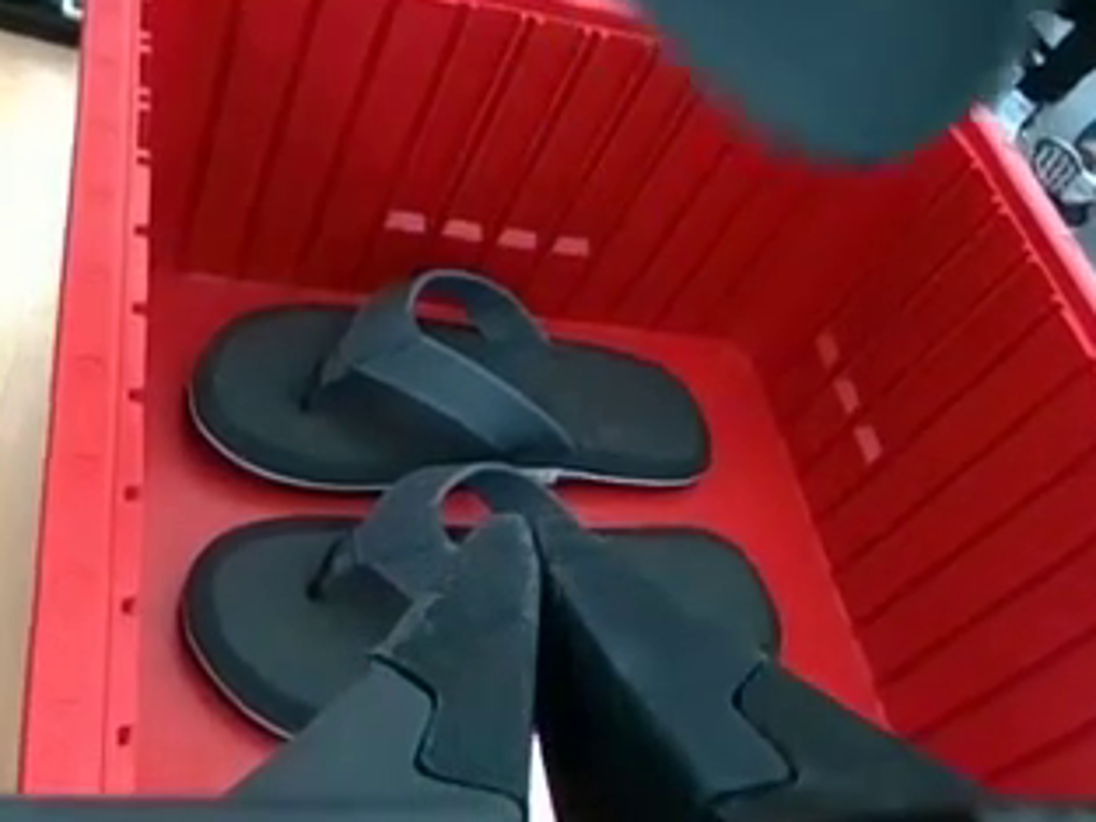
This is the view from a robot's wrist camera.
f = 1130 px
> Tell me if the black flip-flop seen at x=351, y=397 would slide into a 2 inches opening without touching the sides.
no
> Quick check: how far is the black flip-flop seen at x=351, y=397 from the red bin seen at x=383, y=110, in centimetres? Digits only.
13.7
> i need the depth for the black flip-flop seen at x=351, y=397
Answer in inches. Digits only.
21.4
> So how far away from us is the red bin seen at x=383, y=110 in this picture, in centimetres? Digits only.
53.2
